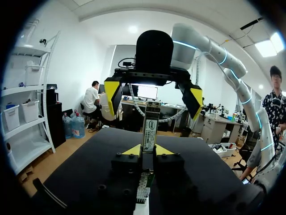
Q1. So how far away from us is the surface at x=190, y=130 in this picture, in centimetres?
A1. ~220.1 centimetres

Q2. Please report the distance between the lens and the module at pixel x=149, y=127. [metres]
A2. ~0.097 metres

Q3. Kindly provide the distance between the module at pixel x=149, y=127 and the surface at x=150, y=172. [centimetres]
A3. ~7.5 centimetres

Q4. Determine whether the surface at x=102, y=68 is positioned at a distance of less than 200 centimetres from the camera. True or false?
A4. False

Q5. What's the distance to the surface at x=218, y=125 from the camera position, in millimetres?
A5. ~1452 millimetres

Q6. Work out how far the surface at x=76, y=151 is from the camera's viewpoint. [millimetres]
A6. ~274 millimetres

